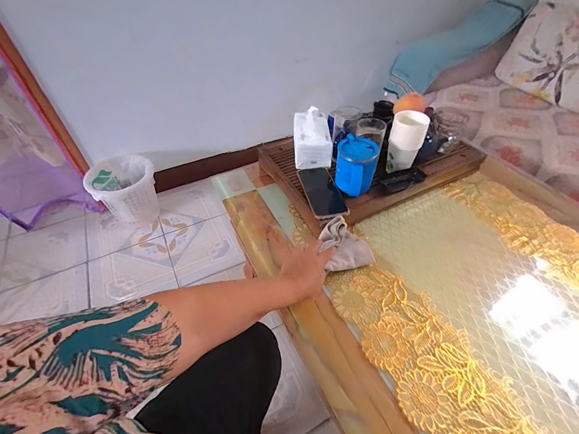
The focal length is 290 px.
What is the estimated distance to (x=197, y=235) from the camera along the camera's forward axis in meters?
1.251

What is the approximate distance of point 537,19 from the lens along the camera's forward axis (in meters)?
1.257

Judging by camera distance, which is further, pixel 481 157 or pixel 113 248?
pixel 113 248

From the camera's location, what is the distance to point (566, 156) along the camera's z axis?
1.015 meters

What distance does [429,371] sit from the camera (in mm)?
461

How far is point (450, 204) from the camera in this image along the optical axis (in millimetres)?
728

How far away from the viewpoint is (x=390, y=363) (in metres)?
0.468

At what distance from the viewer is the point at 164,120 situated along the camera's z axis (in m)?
1.317

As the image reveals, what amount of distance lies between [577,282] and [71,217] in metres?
1.680

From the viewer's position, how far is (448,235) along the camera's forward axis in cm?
65.7

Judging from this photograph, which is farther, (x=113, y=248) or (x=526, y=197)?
(x=113, y=248)

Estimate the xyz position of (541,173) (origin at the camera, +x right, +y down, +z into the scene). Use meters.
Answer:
(0.874, -0.150, 1.002)

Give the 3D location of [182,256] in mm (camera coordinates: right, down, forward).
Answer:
(-440, 161, 1188)

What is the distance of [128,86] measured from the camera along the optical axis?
1.069m

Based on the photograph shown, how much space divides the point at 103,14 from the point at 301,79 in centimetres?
82.2

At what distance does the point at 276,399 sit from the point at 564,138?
1372mm

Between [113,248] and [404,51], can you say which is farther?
[404,51]

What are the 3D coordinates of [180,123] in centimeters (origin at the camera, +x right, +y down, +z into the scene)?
(-50.9, -43.7, 134.9)

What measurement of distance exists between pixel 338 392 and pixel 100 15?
3.220 feet

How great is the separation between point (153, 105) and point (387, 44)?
1.056 metres

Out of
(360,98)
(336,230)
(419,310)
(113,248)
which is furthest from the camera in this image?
(360,98)

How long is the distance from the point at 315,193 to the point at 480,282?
418 millimetres

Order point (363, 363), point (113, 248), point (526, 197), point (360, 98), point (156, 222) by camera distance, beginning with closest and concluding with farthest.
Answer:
point (363, 363), point (526, 197), point (113, 248), point (156, 222), point (360, 98)
